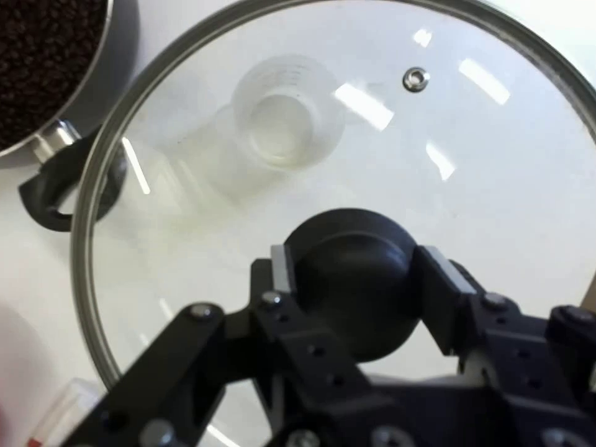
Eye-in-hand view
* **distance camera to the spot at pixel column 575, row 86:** 0.207m
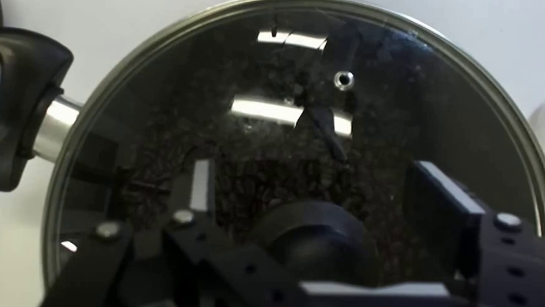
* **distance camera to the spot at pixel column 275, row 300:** 0.087m
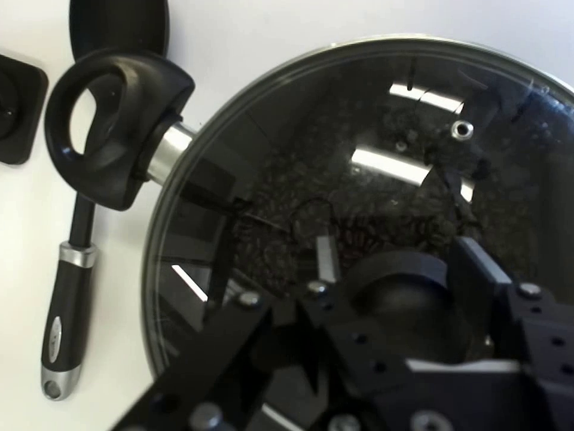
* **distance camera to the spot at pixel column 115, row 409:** 0.360m
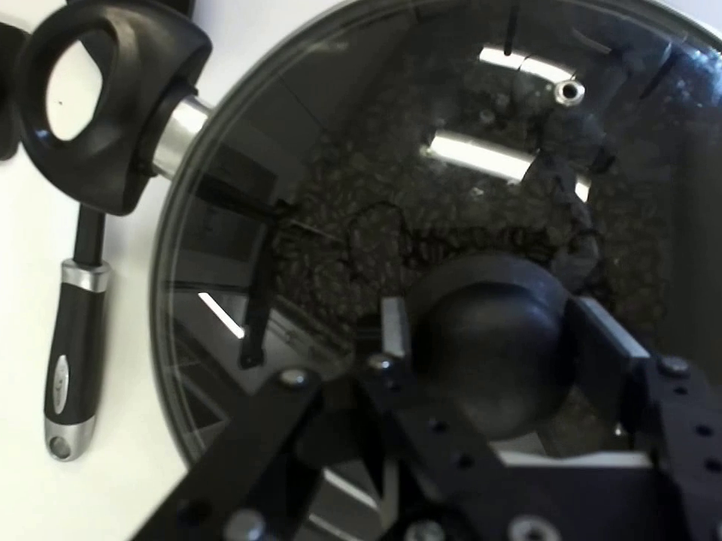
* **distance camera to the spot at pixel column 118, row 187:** 0.225m
